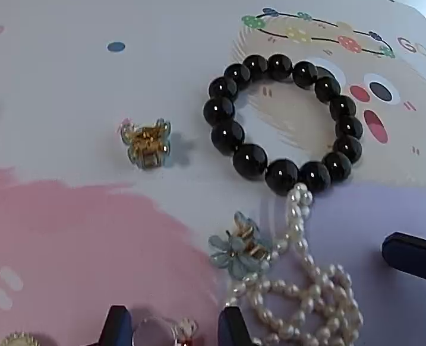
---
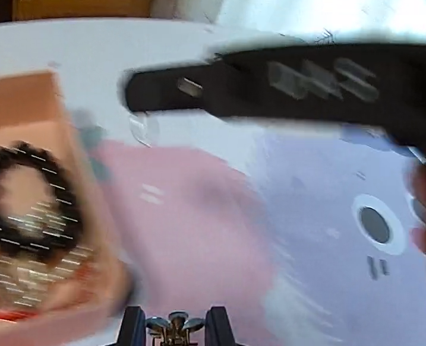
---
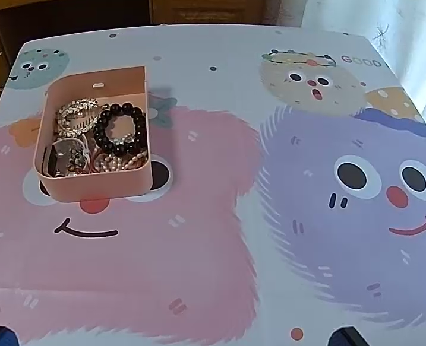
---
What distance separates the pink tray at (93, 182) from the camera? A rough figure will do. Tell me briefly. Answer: About 368 mm.
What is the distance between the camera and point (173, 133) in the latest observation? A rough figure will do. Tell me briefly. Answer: That's 460 mm.
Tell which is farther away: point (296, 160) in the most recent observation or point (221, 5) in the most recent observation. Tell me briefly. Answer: I'd go with point (221, 5) in the most recent observation.
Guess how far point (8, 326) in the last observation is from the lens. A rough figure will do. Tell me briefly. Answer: About 294 mm.
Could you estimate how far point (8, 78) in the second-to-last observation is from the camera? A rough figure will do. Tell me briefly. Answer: 223 mm, roughly.
